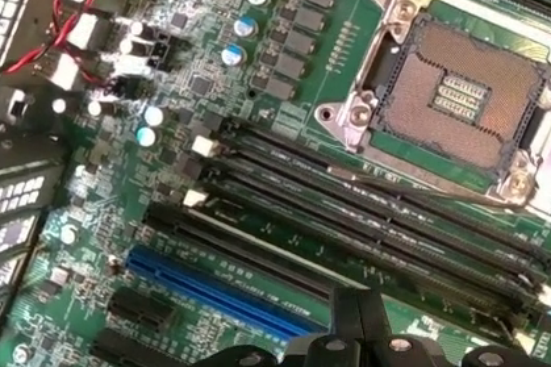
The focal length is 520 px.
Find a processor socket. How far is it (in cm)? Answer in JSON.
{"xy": [459, 99], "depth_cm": 21.3}
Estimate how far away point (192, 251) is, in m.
0.223
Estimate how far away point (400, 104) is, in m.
0.213
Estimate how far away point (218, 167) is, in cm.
21.2
